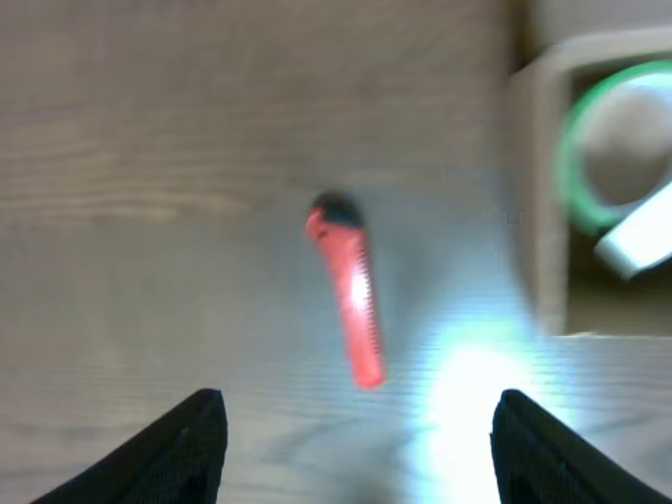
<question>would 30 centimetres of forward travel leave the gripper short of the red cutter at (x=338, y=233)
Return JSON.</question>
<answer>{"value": false}</answer>
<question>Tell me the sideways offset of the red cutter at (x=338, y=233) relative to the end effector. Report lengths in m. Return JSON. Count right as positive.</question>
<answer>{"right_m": -0.011}</answer>
